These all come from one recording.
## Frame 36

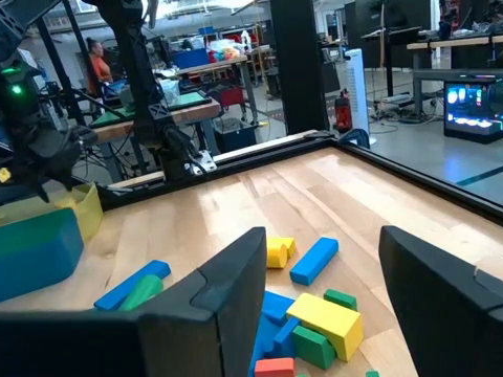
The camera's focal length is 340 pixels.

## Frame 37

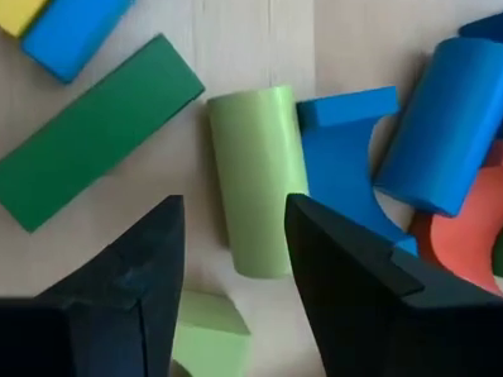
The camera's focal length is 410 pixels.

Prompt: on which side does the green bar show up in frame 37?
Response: left

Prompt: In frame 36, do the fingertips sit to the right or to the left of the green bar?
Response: right

